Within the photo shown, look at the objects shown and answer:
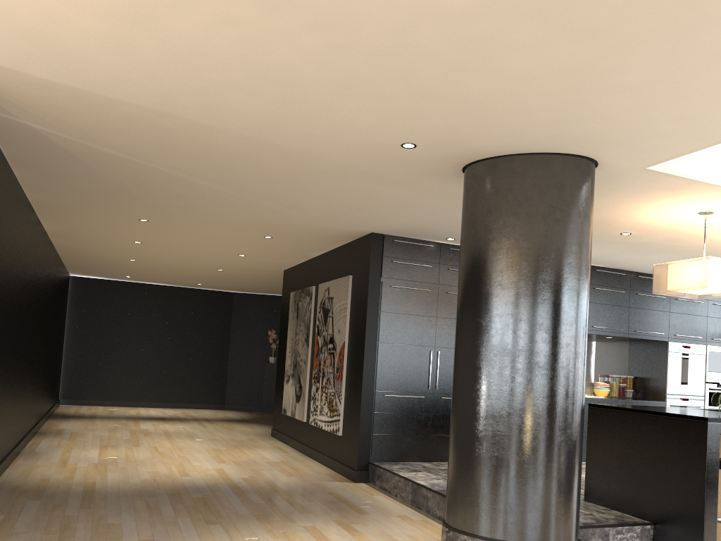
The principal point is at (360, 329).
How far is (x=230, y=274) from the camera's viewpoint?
11.3 m

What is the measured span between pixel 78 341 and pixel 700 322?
11652mm

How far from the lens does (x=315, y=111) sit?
362 cm

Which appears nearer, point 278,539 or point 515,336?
point 515,336

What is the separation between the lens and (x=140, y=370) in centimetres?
1366

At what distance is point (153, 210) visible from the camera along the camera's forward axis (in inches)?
255

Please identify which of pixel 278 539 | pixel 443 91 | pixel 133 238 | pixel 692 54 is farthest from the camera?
pixel 133 238

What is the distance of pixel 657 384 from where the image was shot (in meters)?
8.55

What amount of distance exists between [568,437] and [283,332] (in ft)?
21.6

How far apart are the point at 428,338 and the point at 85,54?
474 centimetres

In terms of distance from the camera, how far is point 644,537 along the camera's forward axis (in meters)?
4.69

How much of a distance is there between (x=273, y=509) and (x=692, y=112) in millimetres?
4179

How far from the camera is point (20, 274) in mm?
6182

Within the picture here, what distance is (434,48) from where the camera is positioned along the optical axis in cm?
282

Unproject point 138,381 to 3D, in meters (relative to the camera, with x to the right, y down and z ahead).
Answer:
(-4.87, 1.13, 13.63)

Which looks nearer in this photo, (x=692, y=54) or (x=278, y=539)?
(x=692, y=54)

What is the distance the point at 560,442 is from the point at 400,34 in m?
2.61

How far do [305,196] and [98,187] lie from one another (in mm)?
1903

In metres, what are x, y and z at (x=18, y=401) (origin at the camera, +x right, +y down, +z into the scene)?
(-3.77, 0.78, 6.86)

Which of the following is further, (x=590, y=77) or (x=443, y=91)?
(x=443, y=91)

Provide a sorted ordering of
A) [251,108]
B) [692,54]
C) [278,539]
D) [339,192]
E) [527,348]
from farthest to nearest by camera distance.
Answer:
[339,192] > [278,539] > [527,348] > [251,108] > [692,54]

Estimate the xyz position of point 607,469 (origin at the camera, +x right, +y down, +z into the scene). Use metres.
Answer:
(2.06, 1.17, 5.20)

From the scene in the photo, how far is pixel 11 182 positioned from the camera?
208 inches
